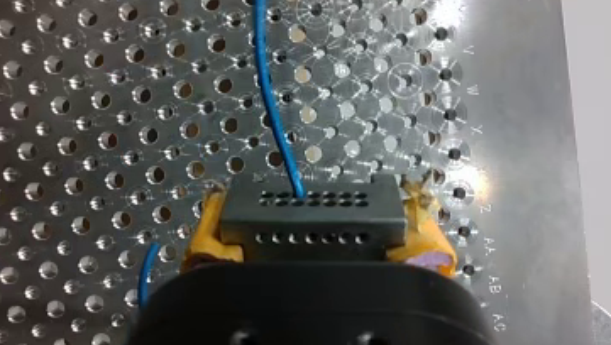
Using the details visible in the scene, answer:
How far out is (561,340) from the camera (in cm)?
27.9

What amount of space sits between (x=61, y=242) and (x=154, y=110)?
8.6 cm

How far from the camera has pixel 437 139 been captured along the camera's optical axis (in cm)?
27.3

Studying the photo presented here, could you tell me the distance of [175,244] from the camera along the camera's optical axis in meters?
0.27

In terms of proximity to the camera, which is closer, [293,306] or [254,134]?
[293,306]

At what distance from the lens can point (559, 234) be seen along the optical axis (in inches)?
10.96

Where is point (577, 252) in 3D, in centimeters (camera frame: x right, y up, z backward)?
(15.1, -4.5, -27.9)

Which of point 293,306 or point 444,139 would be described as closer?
point 293,306

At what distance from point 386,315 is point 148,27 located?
226 mm

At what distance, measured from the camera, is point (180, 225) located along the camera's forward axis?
0.895ft

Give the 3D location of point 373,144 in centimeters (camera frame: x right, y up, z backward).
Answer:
(3.6, 1.5, -27.2)

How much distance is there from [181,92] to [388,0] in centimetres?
11.6

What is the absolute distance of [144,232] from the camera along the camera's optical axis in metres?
0.27

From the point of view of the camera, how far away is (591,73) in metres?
0.28

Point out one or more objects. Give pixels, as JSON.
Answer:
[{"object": "blue cable", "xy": [271, 98]}, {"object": "black connector", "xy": [310, 215]}]

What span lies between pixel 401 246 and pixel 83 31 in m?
0.21

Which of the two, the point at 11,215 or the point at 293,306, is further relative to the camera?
the point at 11,215

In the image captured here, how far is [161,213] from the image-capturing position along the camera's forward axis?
10.81 inches
